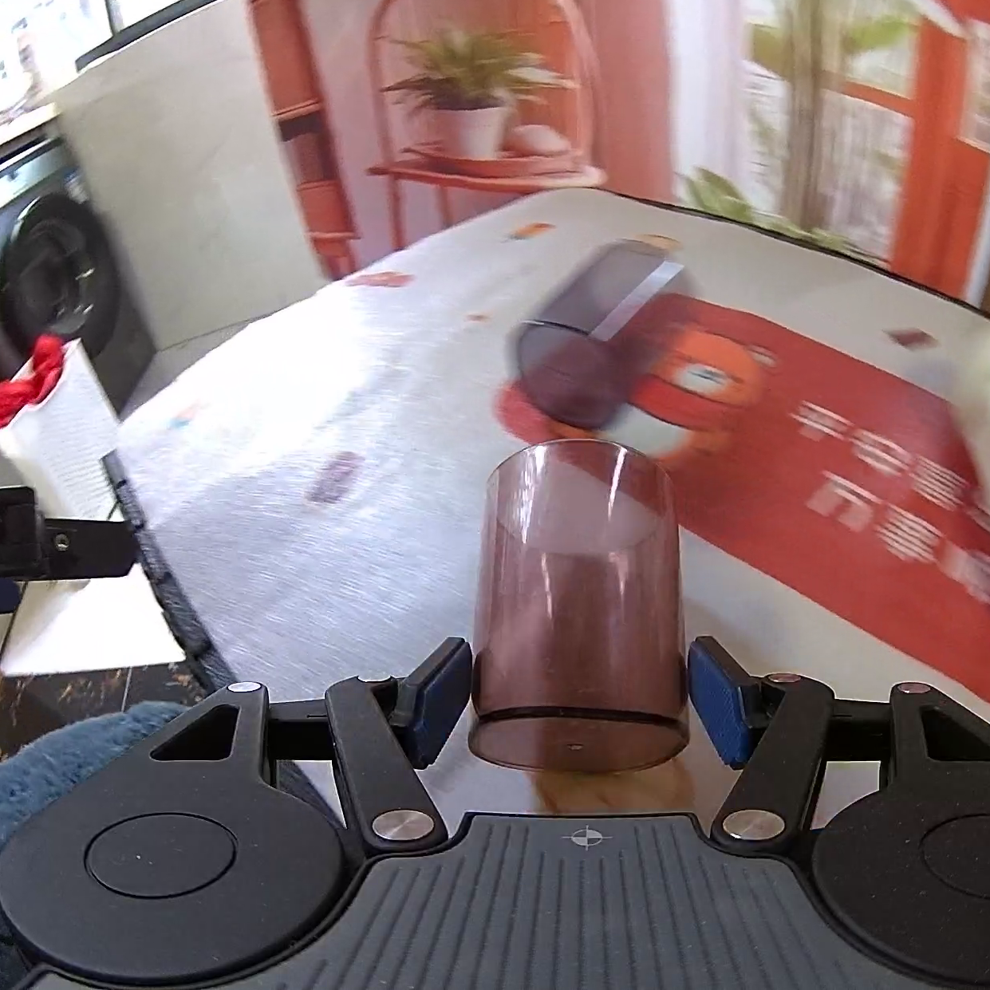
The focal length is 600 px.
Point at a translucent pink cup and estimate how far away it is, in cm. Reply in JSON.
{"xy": [578, 609], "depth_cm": 12.7}
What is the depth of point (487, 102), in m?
0.701
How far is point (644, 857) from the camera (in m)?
0.053
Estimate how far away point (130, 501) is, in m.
0.302
